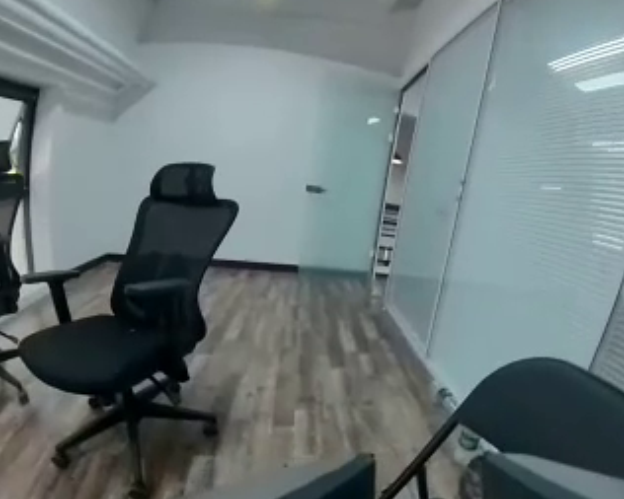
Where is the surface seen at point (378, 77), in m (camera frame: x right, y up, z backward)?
(0.603, 1.935, -3.195)

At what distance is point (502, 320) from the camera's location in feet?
3.251

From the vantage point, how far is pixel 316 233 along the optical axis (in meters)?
3.460

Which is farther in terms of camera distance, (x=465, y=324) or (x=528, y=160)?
(x=465, y=324)

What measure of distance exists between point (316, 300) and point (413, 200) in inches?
48.92

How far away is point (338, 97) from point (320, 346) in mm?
2622

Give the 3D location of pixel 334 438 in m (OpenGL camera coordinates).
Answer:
(0.046, -0.776, -1.098)

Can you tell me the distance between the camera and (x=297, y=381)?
1518 mm

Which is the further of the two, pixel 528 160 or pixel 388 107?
pixel 388 107

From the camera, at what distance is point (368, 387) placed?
146.8cm

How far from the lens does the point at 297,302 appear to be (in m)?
2.693

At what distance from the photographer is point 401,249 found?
7.993ft

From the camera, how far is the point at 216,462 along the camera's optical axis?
0.970m

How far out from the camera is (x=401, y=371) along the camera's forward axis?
1.619 meters

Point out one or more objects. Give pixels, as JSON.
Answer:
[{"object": "backrest", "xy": [595, 417]}]

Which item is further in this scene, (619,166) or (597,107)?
(597,107)

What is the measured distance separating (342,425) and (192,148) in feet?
10.121

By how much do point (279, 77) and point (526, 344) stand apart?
11.124 feet
